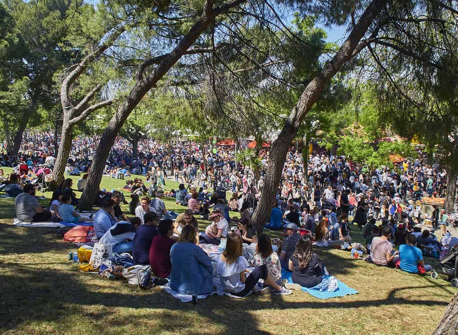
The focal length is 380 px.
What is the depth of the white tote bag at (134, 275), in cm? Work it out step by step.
Edges: (121, 274), (151, 274)
Actual size: about 37.7 cm
Size in the image = 151 - 121 = 30 px
Distance = focal length * actual size / size in the image = 380 * 37.7 / 30 = 477.5 cm
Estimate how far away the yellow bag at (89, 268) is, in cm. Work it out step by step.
Edges: (77, 267), (99, 268)
Actual size: about 29.1 cm
Size in the image = sqrt((99 - 77)^2 + (268 - 267)^2) = 22 px
Distance = focal length * actual size / size in the image = 380 * 29.1 / 22 = 502.6 cm
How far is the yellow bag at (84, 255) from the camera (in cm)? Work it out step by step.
Edges: (82, 246), (82, 263)
Actual size: about 23.7 cm
Size in the image = 263 - 246 = 17 px
Distance = focal length * actual size / size in the image = 380 * 23.7 / 17 = 529.8 cm
